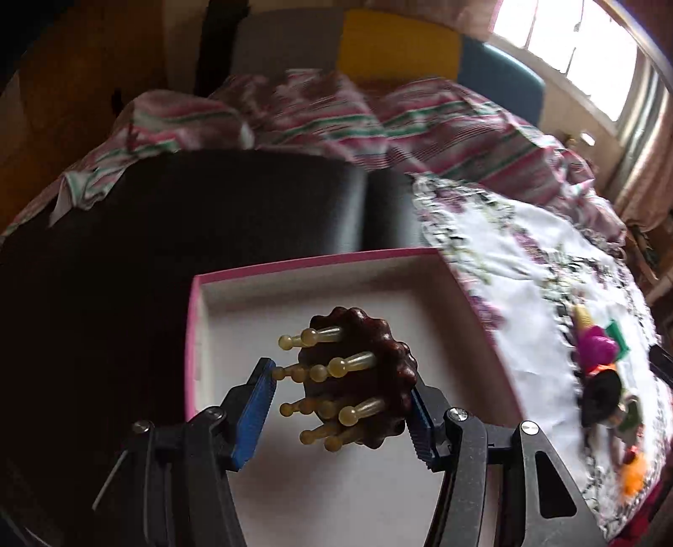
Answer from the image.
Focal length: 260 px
### Quick one: the point at (287, 252) or the open pink-rimmed cardboard box at (236, 277), which is farther out from the camera?
The point at (287, 252).

### Checking: how far is the point at (167, 404) from my camera right now? In centimeters, please.
14.0 cm.

### I need the depth offset of the point at (141, 308) relative to the point at (140, 367), please. In centimeters, please.
2.8 cm.

### Could you estimate how far the point at (420, 228) is from the camera? In centimeters, please.
26.0 cm.

### If I'm looking through this camera, how far away is the point at (308, 197)? In centimeters, please.
28.4 cm.

### Depth to the point at (480, 174), please. In centimeters, please.
45.3 cm.

### The point at (141, 308) from the open pink-rimmed cardboard box at (236, 277), distance? In centimeters, please.
10.2 cm.

### Any idea how far the point at (420, 228) is from the point at (140, 367)? In centimeters, please.
29.2 cm.

